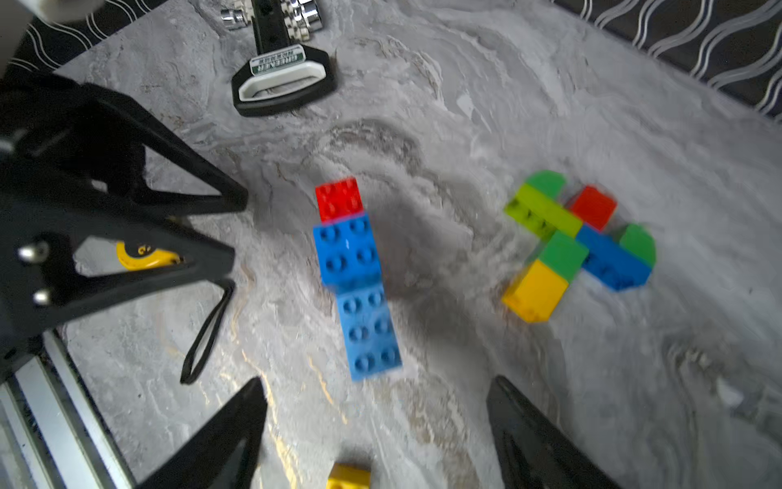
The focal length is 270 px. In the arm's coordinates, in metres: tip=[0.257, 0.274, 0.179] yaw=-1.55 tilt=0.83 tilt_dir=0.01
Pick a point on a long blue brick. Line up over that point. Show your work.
Long blue brick: pixel (368, 333)
Where the gripper would land: (379, 378)
Gap right in the picture ≈ -0.008 m
Gap up in the picture ≈ 0.023 m
Picture right, in the arm's axes = (cos(yaw), sin(yaw)) = (cos(-1.55), sin(-1.55)) = (0.021, -1.000)
Picture up, in the arm's axes = (-sin(yaw), cos(yaw)) = (1.000, 0.021)
Move = gap right × picture right + gap up × picture up = -0.008 × (0.021, -1.000) + 0.023 × (1.000, 0.021) = (0.023, 0.008) m
Target = tip + move = (0.257, 0.274) + (0.023, 0.008) = (0.280, 0.282) m
Length of the move = √(0.023² + 0.008²) = 0.024 m
Already lined up (within 0.02 m)? 0.024 ≥ 0.02, so no
